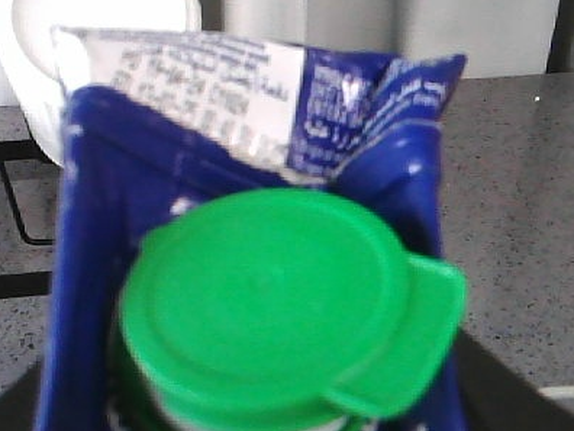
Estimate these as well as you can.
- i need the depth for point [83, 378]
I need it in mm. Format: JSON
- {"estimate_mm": 73}
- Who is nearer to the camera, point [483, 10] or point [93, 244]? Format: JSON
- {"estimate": "point [93, 244]"}
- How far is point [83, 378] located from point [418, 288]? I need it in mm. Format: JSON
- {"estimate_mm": 35}
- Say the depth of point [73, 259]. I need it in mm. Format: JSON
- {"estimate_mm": 72}
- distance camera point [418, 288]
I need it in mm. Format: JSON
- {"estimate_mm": 75}
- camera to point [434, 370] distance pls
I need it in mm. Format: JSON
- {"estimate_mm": 70}
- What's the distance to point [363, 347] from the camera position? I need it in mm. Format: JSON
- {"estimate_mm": 69}
